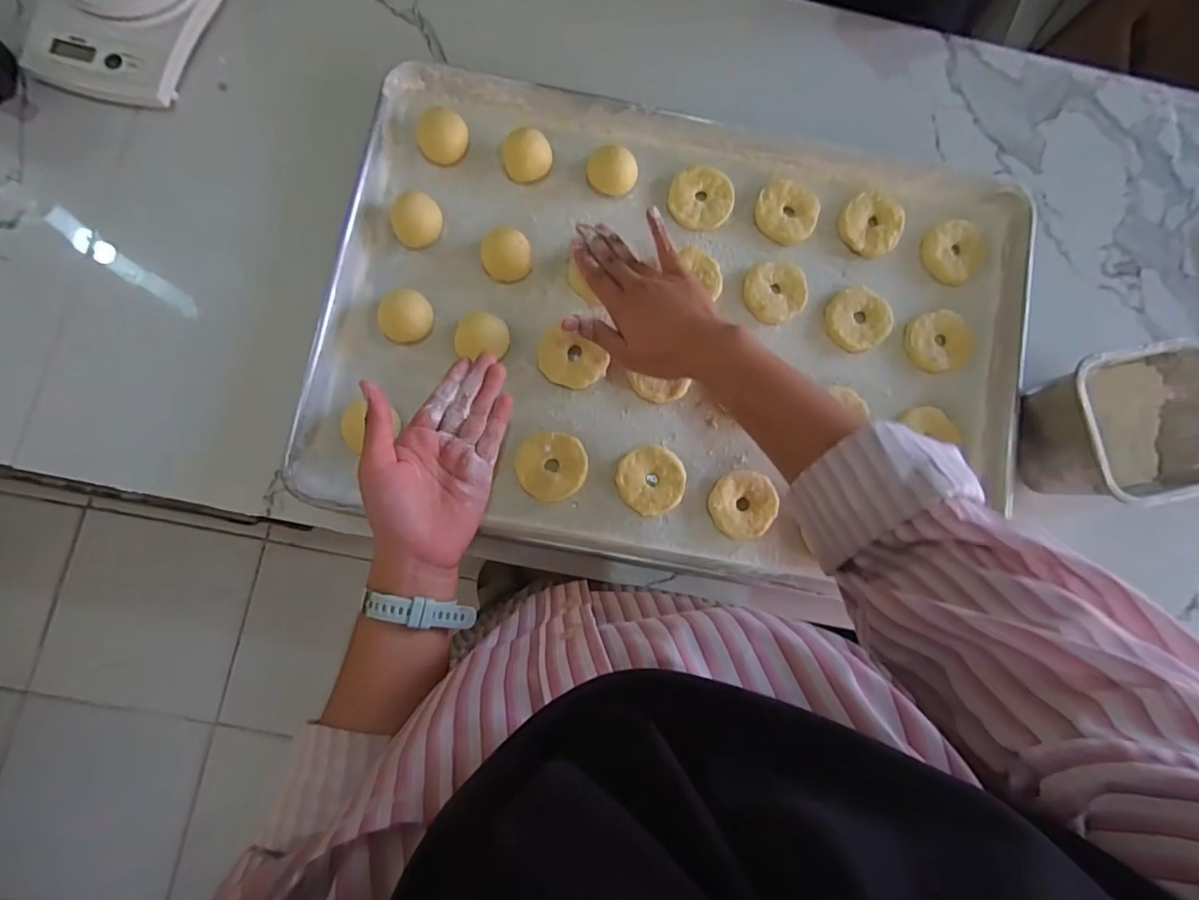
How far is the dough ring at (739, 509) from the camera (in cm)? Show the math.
Opposite edges: (706, 504), (779, 504)
Actual size ≈ 6.3 cm
Size in pixels = 779 - 706 = 73 px
Focal length ≈ 540 px
Distance from the camera = focal length * actual size / size in pixels = 540 * 6.3 / 73 = 46.6 cm
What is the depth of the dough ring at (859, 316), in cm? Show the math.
Opposite edges: (824, 319), (894, 319)
Actual size ≈ 6.4 cm
Size in pixels = 894 - 824 = 70 px
Distance from the camera = focal length * actual size / size in pixels = 540 * 6.4 / 70 = 49.4 cm
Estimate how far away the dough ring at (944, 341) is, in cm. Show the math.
Opposite edges: (903, 341), (976, 341)
Actual size ≈ 6.6 cm
Size in pixels = 976 - 903 = 73 px
Distance from the camera = focal length * actual size / size in pixels = 540 * 6.6 / 73 = 48.8 cm
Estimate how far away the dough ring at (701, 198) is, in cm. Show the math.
Opposite edges: (667, 198), (734, 198)
Actual size ≈ 6.2 cm
Size in pixels = 734 - 667 = 67 px
Distance from the camera = focal length * actual size / size in pixels = 540 * 6.2 / 67 = 50.0 cm
